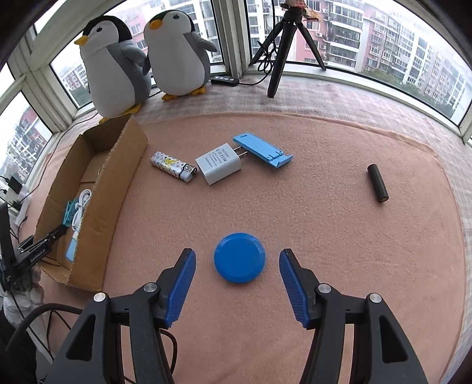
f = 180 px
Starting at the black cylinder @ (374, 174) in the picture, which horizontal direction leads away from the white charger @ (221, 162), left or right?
Right
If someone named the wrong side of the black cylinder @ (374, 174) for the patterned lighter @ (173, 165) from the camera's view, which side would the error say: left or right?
Right
